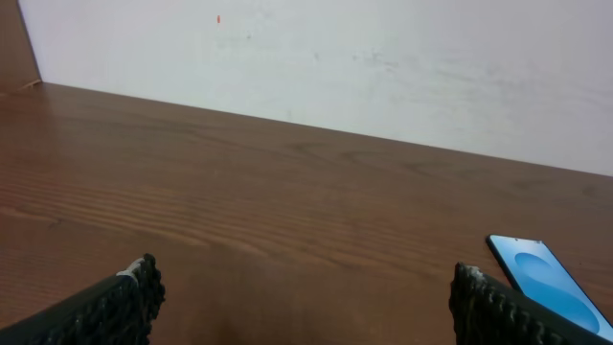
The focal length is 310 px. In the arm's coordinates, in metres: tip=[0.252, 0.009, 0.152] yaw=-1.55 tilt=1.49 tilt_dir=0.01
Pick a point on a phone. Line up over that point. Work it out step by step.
Phone: at (537, 274)
Where the gripper would land: below the image
Error right in the image ~ 0.279 m
Error up in the image ~ 0.171 m
Image right, in the arm's axes = (cos(yaw), sin(yaw)) = (cos(-1.55), sin(-1.55)) = (0.021, -1.000)
Image up, in the arm's axes = (-sin(yaw), cos(yaw)) = (1.000, 0.021)
Move = error right * image right + error up * image up = 0.279 * (0.021, -1.000) + 0.171 * (1.000, 0.021) = (0.177, -0.275) m
Target = tip + move = (0.252, 0.009) + (0.177, -0.275) = (0.429, -0.266) m
Length of the move = sqrt(0.177**2 + (-0.275)**2) = 0.327 m
Lined up before moving (within 0.02 m)? 0.327 >= 0.02, so no
